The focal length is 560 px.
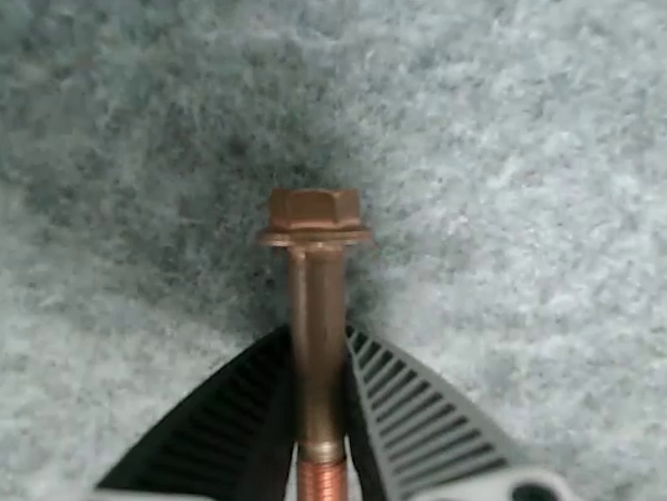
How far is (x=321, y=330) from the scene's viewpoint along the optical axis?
0.101 meters

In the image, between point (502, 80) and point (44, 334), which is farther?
point (44, 334)

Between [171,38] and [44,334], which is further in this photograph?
[44,334]

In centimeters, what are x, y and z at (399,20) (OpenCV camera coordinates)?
(1.0, -3.7, 9.0)

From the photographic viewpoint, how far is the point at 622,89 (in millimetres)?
91

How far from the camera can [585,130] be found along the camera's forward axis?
0.094 metres

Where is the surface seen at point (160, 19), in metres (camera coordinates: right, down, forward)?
(-0.028, -0.037, 0.092)

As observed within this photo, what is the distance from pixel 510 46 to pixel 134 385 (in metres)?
0.095

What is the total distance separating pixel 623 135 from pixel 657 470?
2.82 inches

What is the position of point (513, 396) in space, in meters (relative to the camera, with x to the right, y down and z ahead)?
(0.036, 0.029, 0.112)

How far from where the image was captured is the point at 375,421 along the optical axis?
0.287ft

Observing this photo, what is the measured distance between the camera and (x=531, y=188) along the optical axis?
0.321 ft

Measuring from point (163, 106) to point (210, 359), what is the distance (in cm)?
4.9

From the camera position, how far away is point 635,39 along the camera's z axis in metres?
0.089

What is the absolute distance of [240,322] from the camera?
4.34 inches

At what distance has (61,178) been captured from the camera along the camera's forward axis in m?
0.102

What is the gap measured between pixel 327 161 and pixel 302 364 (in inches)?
1.45

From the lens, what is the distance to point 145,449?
87 millimetres

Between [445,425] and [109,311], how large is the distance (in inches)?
2.65

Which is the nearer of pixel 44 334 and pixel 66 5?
pixel 66 5

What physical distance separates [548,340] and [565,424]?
0.020m
